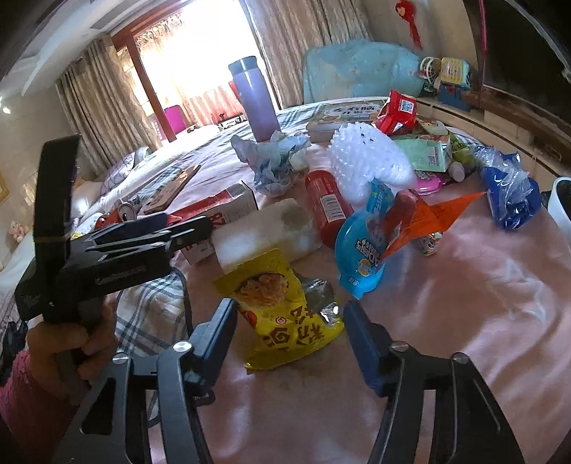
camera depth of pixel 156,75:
95.0in.
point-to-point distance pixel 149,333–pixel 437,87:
71.0in.
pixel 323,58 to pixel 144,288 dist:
83.1in.
